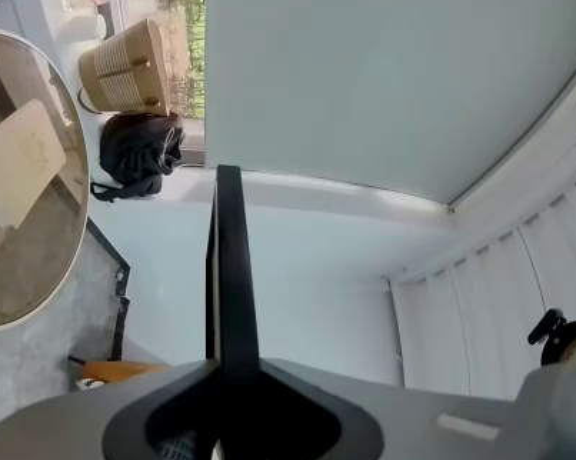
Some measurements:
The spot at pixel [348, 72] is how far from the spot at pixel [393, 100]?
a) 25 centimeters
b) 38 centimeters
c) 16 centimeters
a) 25 centimeters

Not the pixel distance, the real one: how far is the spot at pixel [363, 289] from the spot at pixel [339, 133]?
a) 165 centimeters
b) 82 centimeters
a) 165 centimeters

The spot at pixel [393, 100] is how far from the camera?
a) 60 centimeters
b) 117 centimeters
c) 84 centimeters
c) 84 centimeters

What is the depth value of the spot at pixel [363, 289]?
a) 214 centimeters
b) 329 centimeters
a) 214 centimeters

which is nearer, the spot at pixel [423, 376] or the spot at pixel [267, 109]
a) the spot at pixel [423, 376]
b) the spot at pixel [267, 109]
b) the spot at pixel [267, 109]

